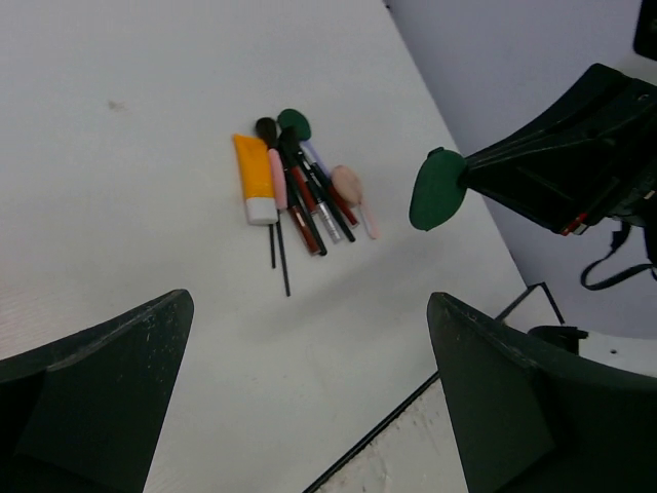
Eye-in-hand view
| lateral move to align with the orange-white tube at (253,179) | left 7.8cm |
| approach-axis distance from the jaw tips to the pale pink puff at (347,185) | 33.7cm |
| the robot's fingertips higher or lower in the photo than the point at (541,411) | higher |
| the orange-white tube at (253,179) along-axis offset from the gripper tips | 27.7cm |
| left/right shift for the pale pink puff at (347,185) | right 3.5cm |
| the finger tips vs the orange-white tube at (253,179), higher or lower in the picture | lower |
